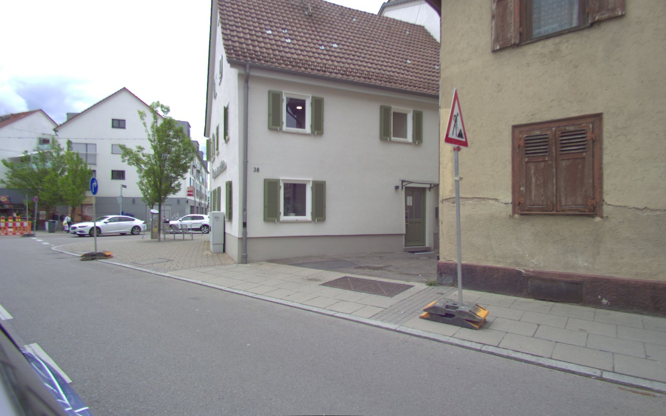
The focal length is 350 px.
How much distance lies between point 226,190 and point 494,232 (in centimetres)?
780

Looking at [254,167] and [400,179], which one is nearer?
[254,167]

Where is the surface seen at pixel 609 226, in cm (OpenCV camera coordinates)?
(399, 27, 490)

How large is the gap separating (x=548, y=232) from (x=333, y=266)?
5.37m

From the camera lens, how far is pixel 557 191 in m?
5.34

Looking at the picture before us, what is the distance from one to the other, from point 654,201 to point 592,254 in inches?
39.2

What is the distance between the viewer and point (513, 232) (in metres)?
5.73

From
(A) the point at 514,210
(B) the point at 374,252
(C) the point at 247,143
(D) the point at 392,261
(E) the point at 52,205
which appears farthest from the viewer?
(E) the point at 52,205

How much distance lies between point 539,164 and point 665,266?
6.62 ft

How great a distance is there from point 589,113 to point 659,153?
3.19 ft

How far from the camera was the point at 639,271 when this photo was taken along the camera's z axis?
471 centimetres

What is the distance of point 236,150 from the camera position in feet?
32.1

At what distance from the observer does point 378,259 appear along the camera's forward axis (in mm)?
10666

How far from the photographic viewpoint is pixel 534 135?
5474 millimetres

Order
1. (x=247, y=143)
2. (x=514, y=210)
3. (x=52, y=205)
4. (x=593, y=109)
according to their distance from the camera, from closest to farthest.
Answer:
1. (x=593, y=109)
2. (x=514, y=210)
3. (x=247, y=143)
4. (x=52, y=205)

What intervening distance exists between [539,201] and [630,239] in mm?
1207

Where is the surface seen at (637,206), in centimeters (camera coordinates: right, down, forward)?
(420, -1, 470)

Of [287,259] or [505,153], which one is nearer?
[505,153]

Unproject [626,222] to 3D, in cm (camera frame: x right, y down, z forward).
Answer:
(412, 21, 478)

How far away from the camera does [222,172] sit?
12.5 meters

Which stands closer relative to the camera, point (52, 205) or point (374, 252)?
point (374, 252)

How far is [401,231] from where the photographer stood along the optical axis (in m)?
11.5

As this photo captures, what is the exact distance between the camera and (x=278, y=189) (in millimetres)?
9840
